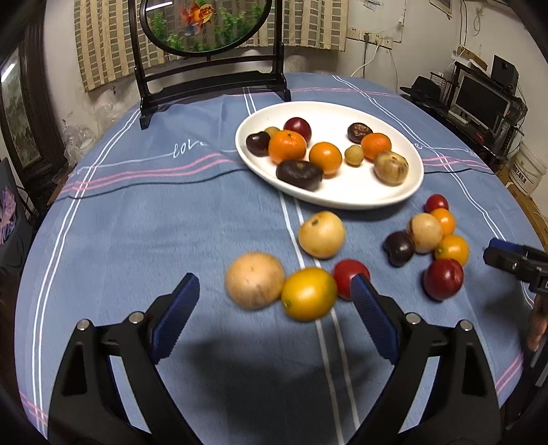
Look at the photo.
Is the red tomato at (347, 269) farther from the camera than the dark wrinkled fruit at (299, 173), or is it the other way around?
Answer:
The dark wrinkled fruit is the more distant one.
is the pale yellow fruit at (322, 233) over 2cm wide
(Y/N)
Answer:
Y
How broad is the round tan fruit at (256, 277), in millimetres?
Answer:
I'd say 43mm.
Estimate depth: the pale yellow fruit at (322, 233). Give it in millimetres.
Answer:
Approximately 158mm.
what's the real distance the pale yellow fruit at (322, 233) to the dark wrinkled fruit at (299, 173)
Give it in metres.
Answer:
I get 0.073m.
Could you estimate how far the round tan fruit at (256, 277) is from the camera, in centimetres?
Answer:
The depth is 13.7cm.
